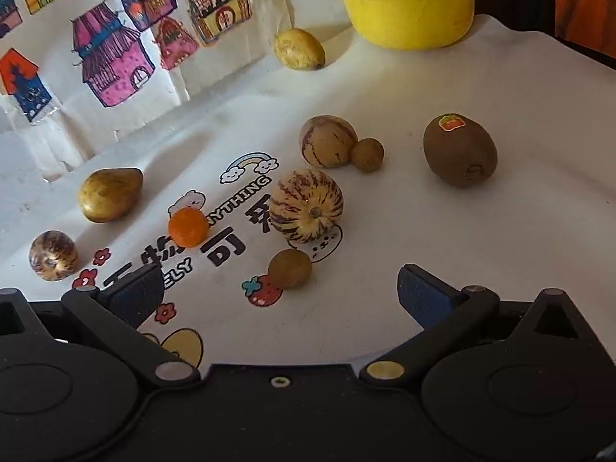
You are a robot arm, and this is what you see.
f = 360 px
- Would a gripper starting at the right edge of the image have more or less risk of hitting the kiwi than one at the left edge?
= more
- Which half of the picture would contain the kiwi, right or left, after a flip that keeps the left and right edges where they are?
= right
